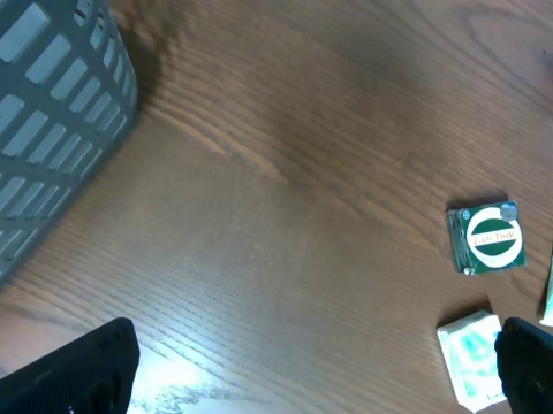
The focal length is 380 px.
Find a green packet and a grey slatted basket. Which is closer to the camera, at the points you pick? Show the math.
Green packet: pixel (486, 236), depth ≈ 34.4 cm
Grey slatted basket: pixel (40, 81), depth ≈ 18.3 cm
Comparison: 18.3 < 34.4
Answer: grey slatted basket
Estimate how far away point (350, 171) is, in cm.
35.8
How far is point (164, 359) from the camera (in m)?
0.314
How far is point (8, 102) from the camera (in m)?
0.172
